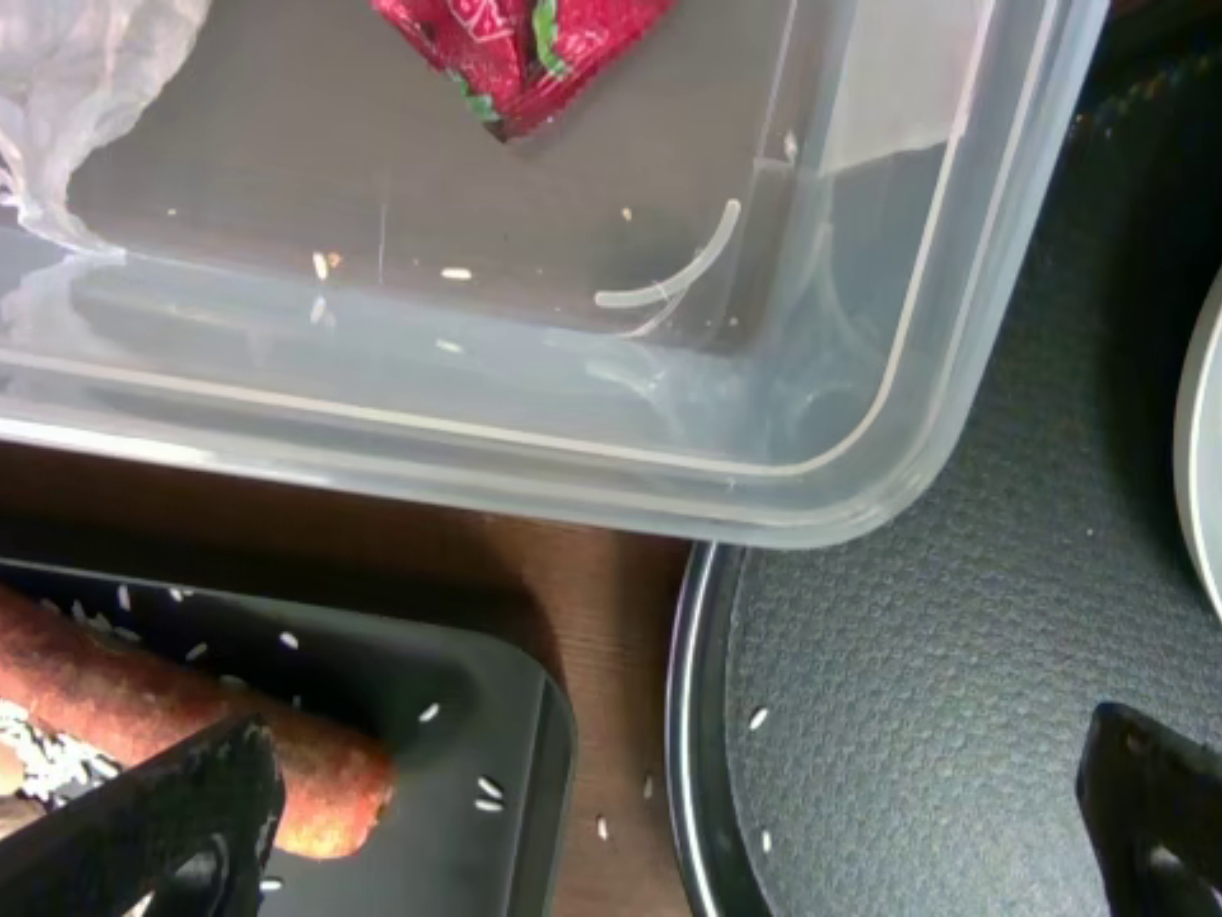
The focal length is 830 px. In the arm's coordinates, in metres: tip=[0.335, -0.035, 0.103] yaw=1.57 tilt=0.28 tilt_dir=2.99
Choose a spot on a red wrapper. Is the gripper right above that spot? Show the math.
Red wrapper: at (523, 49)
Spot straight below the gripper: (664, 516)
Offset right in the image: about -0.028 m
Offset up in the image: about 0.101 m
Image right, in the arm's axes = (cos(yaw), sin(yaw)) = (cos(1.57), sin(1.57)) = (0.001, 1.000)
Image up, in the arm's axes = (-sin(yaw), cos(yaw)) = (-1.000, 0.001)
Move = offset right * image right + offset up * image up = -0.028 * (0.001, 1.000) + 0.101 * (-1.000, 0.001) = (-0.101, -0.028) m
Target = tip + move = (0.335, -0.035) + (-0.101, -0.028) = (0.234, -0.063) m
Distance to move = sqrt((-0.101)^2 + (-0.028)^2) = 0.105 m
Lined up (within 0.02 m)? 0.105 >= 0.02, so no
